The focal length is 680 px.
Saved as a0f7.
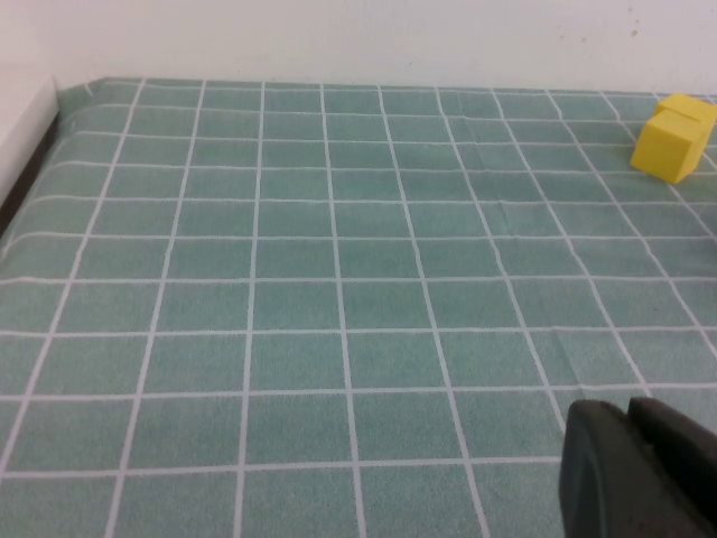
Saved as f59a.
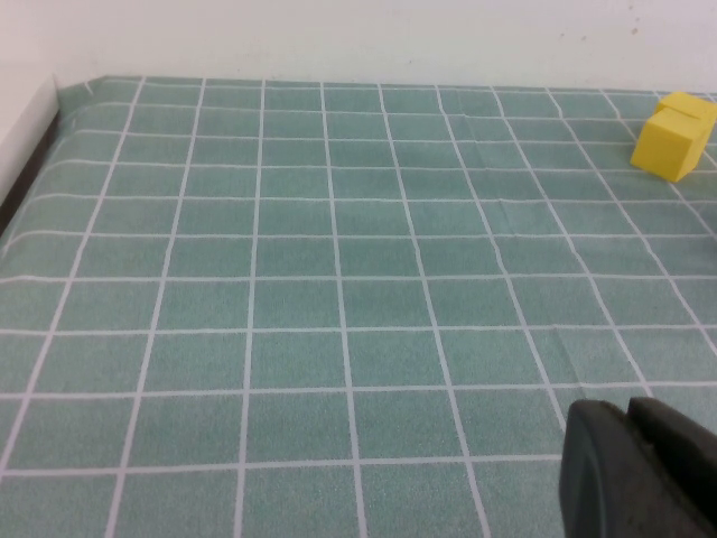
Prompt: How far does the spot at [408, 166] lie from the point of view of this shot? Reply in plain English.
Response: Around 0.49 m.

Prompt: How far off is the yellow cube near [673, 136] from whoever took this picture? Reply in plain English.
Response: 0.48 m from the camera.

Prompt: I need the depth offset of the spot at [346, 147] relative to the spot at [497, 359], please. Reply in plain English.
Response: By about 0.16 m.

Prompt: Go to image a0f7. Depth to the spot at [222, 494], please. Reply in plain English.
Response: The camera is 0.28 m from the spot at [222, 494].

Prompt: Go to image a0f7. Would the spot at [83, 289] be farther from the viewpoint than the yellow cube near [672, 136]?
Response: nope

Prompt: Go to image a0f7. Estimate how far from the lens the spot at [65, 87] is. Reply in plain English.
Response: Close to 0.58 m.

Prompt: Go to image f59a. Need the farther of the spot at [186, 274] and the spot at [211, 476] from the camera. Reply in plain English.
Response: Looks like the spot at [186, 274].

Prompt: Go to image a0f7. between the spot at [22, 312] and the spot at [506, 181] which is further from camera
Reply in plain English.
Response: The spot at [506, 181] is further.

